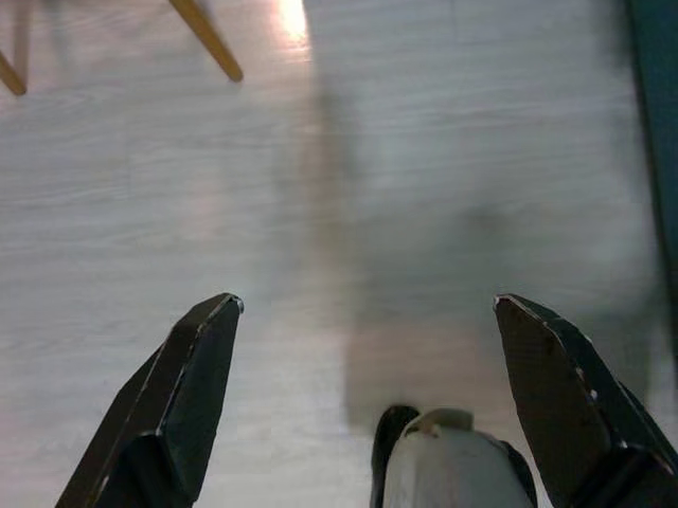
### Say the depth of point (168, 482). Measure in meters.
The camera is 0.072 m from point (168, 482).

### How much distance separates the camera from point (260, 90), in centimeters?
64.4 cm, roughly.

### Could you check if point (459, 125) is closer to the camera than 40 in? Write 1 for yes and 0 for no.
1

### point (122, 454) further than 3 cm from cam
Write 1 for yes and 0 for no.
1

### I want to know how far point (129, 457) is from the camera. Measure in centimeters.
About 6.4 cm.

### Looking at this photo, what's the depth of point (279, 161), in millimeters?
Close to 632 mm.

